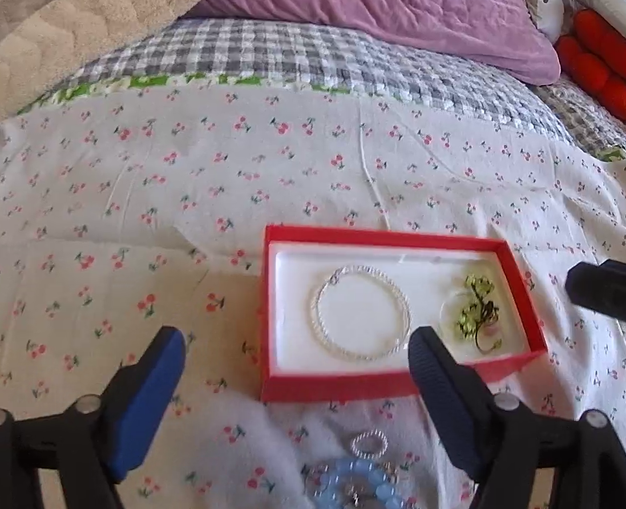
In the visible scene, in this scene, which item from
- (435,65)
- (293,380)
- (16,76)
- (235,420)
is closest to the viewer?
(293,380)

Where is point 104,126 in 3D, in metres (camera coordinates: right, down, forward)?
(-0.208, -0.128, 0.290)

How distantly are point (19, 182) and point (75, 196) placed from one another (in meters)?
0.104

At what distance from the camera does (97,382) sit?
0.176 meters

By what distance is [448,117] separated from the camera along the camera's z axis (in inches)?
14.36

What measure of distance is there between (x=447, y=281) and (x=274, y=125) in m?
0.215

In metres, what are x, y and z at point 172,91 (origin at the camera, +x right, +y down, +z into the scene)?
(-0.139, -0.163, 0.303)

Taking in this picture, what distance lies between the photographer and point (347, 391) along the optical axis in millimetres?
183

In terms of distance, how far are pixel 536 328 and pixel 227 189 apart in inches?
9.82

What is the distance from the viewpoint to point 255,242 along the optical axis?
258mm

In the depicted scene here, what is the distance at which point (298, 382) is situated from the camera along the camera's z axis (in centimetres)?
16.2

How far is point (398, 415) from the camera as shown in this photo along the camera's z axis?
20.3 cm

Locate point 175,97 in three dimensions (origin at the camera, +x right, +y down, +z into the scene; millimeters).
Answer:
(-134, -154, 303)

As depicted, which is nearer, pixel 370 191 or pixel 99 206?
pixel 99 206

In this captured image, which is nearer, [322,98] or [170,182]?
[170,182]

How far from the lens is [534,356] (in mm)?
187

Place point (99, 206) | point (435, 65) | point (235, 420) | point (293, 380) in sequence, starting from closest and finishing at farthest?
1. point (293, 380)
2. point (235, 420)
3. point (99, 206)
4. point (435, 65)

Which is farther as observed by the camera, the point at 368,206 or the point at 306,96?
the point at 306,96

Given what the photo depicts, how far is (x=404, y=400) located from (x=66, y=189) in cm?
32.3

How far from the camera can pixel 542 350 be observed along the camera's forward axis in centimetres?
18.4

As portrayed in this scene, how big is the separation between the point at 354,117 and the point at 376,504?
336 millimetres

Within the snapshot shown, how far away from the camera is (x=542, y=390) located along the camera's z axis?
218mm

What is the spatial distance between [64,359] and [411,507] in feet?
0.781
